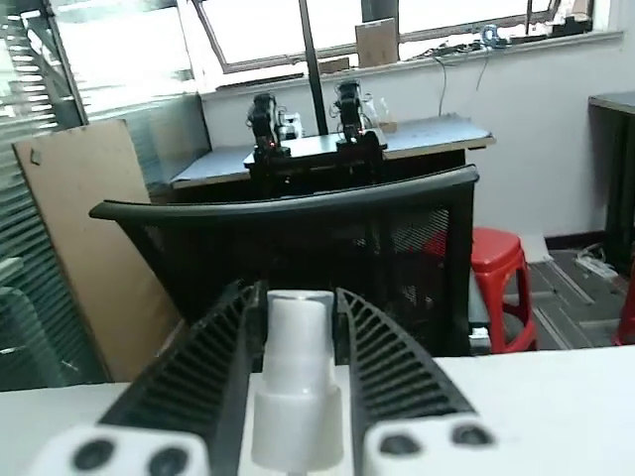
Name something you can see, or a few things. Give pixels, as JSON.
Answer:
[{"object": "black mesh chair", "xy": [299, 228]}]

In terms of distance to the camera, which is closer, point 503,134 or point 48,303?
point 48,303

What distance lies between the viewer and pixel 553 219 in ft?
7.604

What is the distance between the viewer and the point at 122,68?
1560 millimetres

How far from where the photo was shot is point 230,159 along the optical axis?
1986mm

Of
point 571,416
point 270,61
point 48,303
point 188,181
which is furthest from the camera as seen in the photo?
point 270,61

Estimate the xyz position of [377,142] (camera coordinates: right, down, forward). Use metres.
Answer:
(0.140, -0.256, 1.191)

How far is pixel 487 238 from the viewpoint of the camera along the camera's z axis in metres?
1.570

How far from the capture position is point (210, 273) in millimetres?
645

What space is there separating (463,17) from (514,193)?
893mm

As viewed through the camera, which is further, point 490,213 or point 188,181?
point 490,213

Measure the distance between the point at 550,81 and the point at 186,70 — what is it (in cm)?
169.2

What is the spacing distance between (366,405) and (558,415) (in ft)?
1.327

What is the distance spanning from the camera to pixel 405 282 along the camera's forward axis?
25.96 inches

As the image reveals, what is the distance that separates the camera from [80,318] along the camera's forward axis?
122.8 centimetres

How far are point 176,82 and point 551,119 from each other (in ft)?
5.721

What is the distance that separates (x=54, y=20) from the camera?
1.225 metres

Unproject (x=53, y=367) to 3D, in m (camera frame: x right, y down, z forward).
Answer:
(-0.678, 0.323, 1.119)
